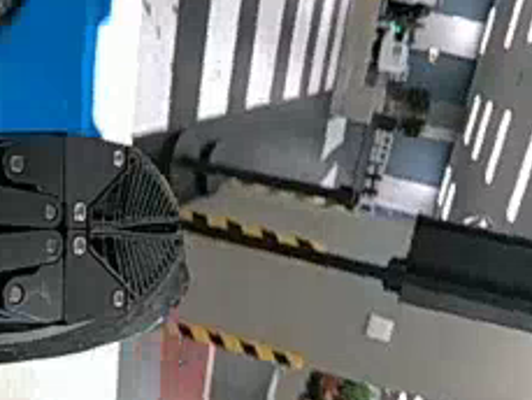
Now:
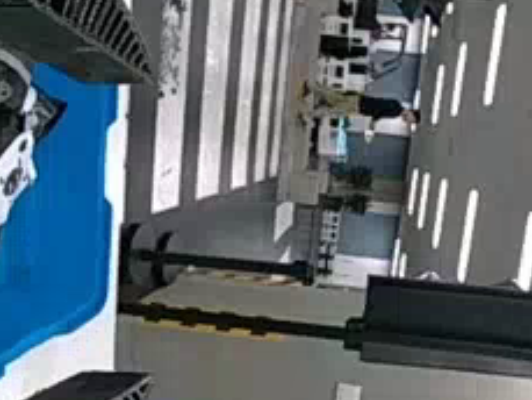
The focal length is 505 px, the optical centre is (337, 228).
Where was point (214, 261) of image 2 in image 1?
[258, 177]
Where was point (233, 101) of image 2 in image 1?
[293, 4]
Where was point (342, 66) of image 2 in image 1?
out of view
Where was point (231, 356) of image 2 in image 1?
[266, 275]
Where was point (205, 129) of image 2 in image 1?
[261, 32]
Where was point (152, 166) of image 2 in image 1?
[201, 68]
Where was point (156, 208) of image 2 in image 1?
[202, 113]
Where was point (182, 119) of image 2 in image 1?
[236, 19]
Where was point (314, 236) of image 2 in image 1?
[363, 156]
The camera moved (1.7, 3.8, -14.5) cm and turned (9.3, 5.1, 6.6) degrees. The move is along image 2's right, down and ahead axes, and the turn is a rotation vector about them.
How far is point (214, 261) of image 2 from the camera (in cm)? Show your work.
Same point in image 1: (258, 177)
Lens distortion: small
Corrected for the turn = (258, 177) rotated by (-9.3, -5.1, -6.6) degrees = (211, 271)
Shift in y = 271 - 261 = 10 px
Pixels from centre = 271 - 228 = 43 px
Depth = (focal length * move down - pixels from centre * move ahead) / shift = (505 * 3.8 - 43 * (-14.5)) / 10 = (1919 - (-623.5)) / 10 = 2542.5 / 10 = 254.2 cm
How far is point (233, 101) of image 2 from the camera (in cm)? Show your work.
Same point in image 1: (293, 4)
Lens distortion: small
Corrected for the turn = (293, 4) rotated by (-9.3, -5.1, -6.6) degrees = (231, 103)
Shift in x = 231 - 233 = -2 px, too small to triangulate
Depth ~ 410.5 cm
